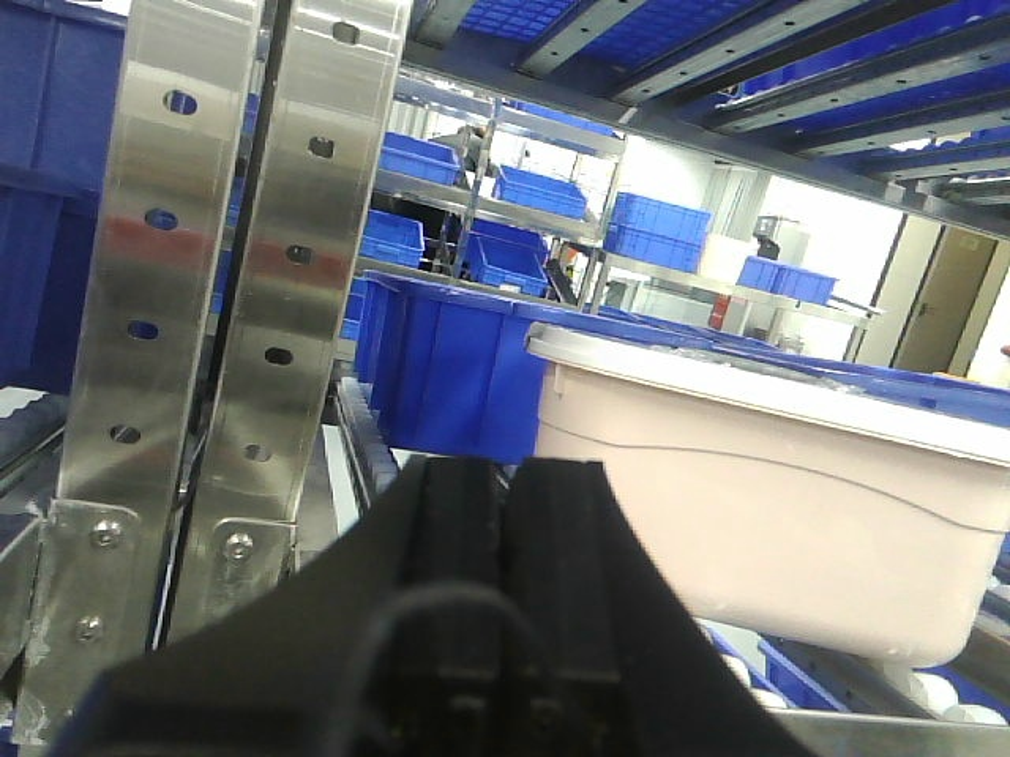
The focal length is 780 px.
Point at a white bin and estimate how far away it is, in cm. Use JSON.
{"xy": [775, 505], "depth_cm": 45.2}
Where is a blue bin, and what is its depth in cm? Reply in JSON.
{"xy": [458, 369], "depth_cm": 79.3}
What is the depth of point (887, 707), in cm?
48.9
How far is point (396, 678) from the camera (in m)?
0.073
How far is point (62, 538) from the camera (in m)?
0.371
